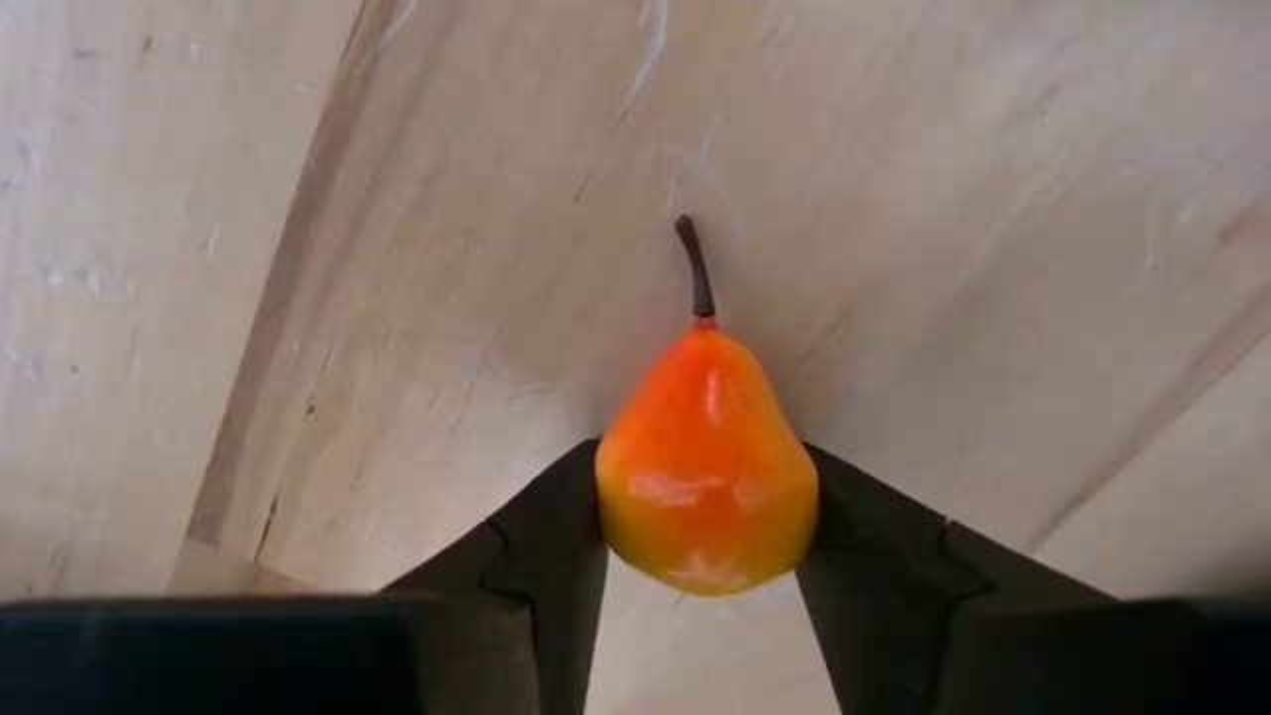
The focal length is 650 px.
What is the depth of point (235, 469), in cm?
10.8
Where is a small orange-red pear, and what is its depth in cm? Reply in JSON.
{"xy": [704, 463], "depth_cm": 7.7}
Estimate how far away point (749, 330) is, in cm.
9.8
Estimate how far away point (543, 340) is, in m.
0.10
